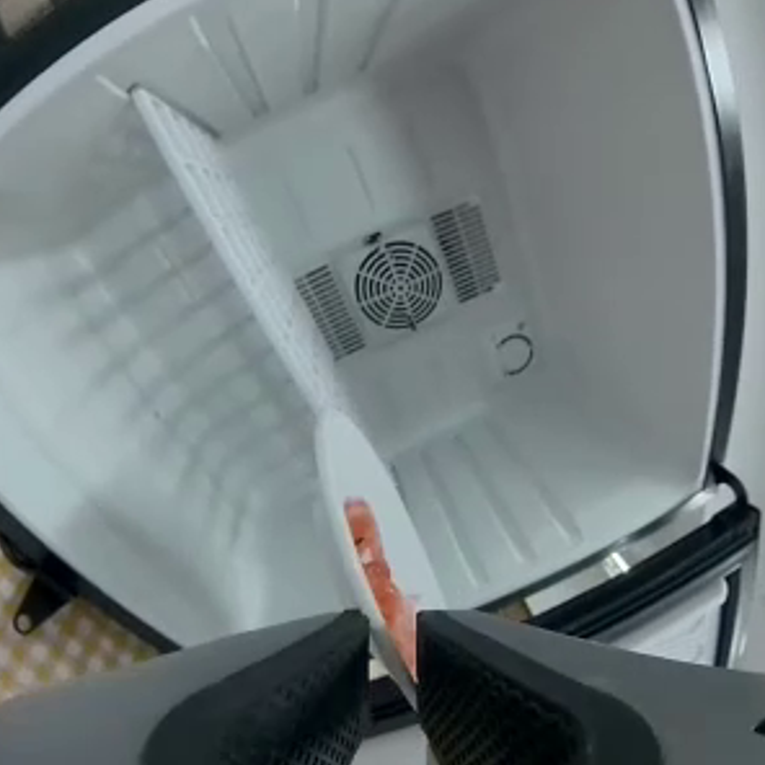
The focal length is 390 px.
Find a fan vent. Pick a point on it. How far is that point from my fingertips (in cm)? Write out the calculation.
Where the fingertips would meet: at (409, 599), depth ≈ 11.0 cm
Fan vent: at (401, 280), depth ≈ 33.8 cm
Forward = object depth - fingertip depth = 33.8 - 11.0 = 22.8 cm
Right of the fingertips ≈ 0.9 cm
Down from the fingertips ≈ -17.9 cm
Straight-line distance = √(forward² + right² + down²) = √(22.8² + 0.9² + (-17.9)²) = 29.0 cm
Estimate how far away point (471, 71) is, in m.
0.255
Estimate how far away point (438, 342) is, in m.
0.387
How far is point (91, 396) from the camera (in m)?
0.256
